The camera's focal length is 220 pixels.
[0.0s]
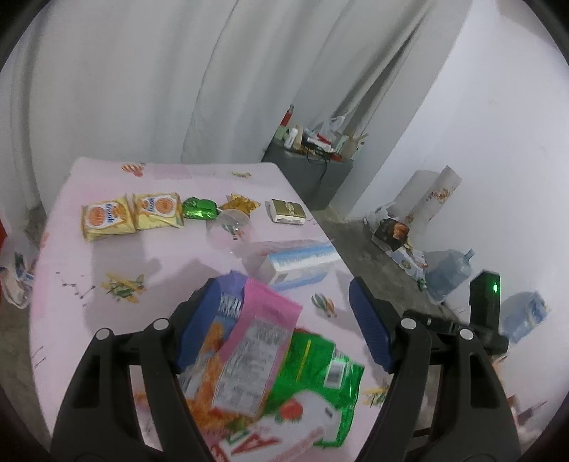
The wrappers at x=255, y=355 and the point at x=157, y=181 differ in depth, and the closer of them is the wrappers at x=255, y=355.
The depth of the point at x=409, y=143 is 1221 millimeters.
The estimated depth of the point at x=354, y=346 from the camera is 317 millimeters.
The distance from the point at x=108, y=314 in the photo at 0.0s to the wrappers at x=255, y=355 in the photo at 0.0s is 199 millimeters.
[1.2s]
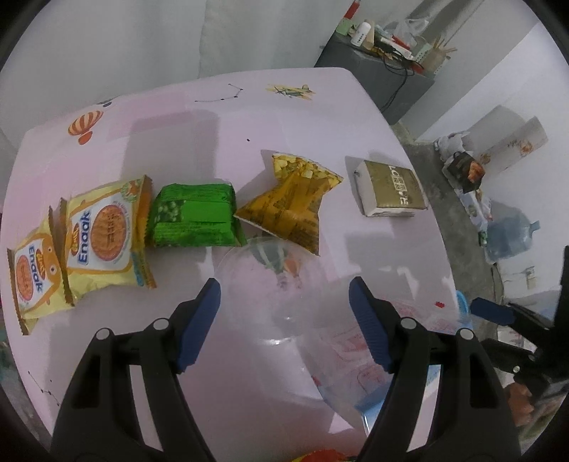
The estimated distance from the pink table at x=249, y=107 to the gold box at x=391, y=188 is 179 millimeters.
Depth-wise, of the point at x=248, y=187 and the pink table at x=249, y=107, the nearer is the point at x=248, y=187.
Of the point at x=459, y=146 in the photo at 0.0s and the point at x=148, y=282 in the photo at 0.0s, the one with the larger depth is the point at x=459, y=146 in the photo at 0.0s.
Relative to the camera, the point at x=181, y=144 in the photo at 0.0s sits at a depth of 792 millimeters.
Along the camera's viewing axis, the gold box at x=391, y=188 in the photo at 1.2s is 197 millimeters out.
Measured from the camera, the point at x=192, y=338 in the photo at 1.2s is 74 millimeters away.
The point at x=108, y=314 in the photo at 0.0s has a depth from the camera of 196 millimeters.
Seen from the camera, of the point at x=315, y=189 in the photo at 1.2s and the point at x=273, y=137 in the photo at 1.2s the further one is the point at x=273, y=137 in the photo at 1.2s.
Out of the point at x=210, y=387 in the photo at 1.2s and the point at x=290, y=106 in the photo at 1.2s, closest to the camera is the point at x=210, y=387 in the photo at 1.2s.
